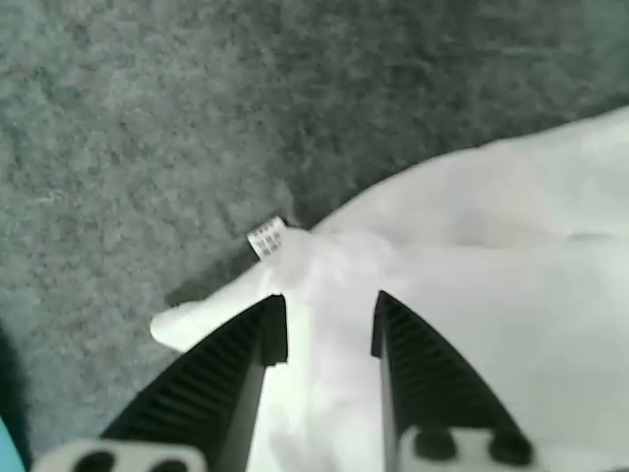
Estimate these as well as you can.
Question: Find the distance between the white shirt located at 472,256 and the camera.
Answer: ~0.162 metres

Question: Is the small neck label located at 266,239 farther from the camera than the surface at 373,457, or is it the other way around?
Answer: the surface at 373,457

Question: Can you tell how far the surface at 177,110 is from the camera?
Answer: ~0.144 metres

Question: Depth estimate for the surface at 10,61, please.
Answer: ~0.138 metres

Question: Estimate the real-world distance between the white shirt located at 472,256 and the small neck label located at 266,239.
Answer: ~0.075 metres

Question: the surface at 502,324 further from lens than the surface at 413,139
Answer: yes

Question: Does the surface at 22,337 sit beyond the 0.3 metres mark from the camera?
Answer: no

